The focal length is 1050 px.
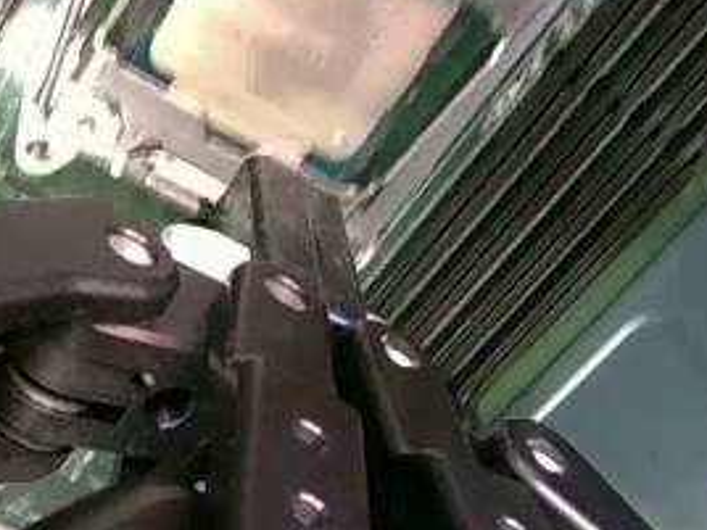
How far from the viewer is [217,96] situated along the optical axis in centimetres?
18.6

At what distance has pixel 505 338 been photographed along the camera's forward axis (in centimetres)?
22.9

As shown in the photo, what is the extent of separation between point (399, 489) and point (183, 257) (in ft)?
0.14

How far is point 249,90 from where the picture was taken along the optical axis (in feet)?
0.61

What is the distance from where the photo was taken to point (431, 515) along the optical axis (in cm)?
9.9

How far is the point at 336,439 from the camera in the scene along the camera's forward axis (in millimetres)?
96

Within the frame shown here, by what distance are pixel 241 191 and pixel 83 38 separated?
50mm

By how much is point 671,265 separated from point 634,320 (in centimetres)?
1.3

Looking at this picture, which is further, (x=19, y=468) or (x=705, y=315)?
(x=705, y=315)

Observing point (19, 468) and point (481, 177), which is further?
point (481, 177)

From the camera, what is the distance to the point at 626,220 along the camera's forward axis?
0.712 feet

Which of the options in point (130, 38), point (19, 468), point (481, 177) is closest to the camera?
point (19, 468)

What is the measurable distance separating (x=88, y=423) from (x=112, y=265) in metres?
0.02

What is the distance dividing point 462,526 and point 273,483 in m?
0.02

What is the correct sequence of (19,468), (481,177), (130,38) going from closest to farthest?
(19,468)
(130,38)
(481,177)

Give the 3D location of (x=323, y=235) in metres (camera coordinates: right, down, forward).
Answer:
(-0.005, -0.004, 0.151)

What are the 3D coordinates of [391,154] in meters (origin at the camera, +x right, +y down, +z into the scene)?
(0.007, -0.021, 0.203)

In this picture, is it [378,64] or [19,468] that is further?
[378,64]

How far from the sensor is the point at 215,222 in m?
0.16

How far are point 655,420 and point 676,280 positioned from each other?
0.097ft

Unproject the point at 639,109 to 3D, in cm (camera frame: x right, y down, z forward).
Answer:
(5.3, -2.9, 20.7)

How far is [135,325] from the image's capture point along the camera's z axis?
0.358 feet

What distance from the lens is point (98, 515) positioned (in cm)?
7.9
